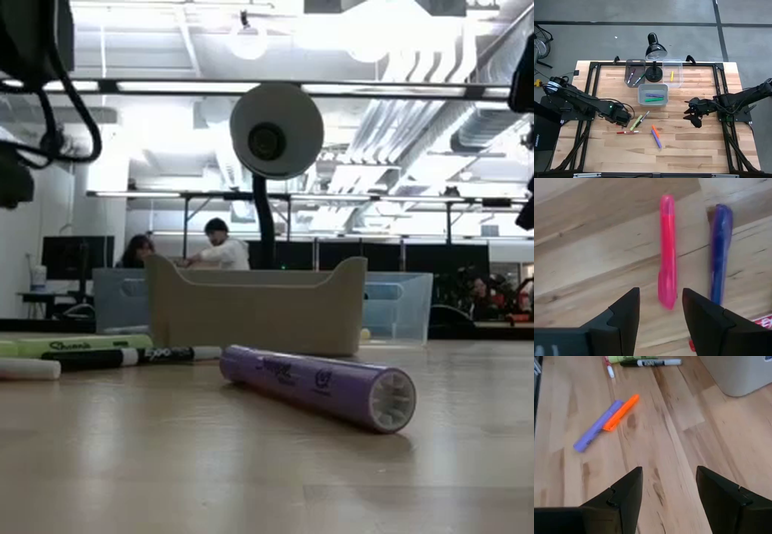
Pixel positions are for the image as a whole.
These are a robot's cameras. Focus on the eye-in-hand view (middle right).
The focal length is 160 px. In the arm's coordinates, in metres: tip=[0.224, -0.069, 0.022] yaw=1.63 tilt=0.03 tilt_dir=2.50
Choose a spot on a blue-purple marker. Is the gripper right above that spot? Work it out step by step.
Blue-purple marker: pixel (720, 252)
Where the gripper would land: (661, 283)
Offset right in the image ≈ 0.043 m
Offset up in the image ≈ 0.027 m
Image right, in the arm's axes = (cos(yaw), sin(yaw)) = (cos(1.63), sin(1.63)) = (-0.059, 0.998)
Image up, in the arm's axes = (-sin(yaw), cos(yaw)) = (-0.998, -0.059)
Move = offset right × image right + offset up × image up = 0.043 × (-0.059, 0.998) + 0.027 × (-0.998, -0.059) = (-0.029, 0.041) m
New position = tip + move = (0.224, -0.069) + (-0.029, 0.041) = (0.195, -0.028) m
Distance to move = √((-0.029)² + 0.041²) = 0.050 m
Lined up (within 0.02 m)? 0.050 ≥ 0.02, so no
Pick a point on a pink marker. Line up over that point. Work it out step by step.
Pink marker: pixel (666, 252)
Where the gripper would land: (661, 283)
Offset right in the image ≈ 0.004 m
Offset up in the image ≈ 0.026 m
Image right, in the arm's axes = (cos(yaw), sin(yaw)) = (cos(1.63), sin(1.63)) = (-0.059, 0.998)
Image up, in the arm's axes = (-sin(yaw), cos(yaw)) = (-0.998, -0.059)
Move = offset right × image right + offset up × image up = 0.004 × (-0.059, 0.998) + 0.026 × (-0.998, -0.059) = (-0.026, 0.002) m
New position = tip + move = (0.224, -0.069) + (-0.026, 0.002) = (0.198, -0.067) m
Distance to move = √((-0.026)² + 0.002²) = 0.026 m
Lined up before moving (within 0.02 m)? 0.026 ≥ 0.02, so no
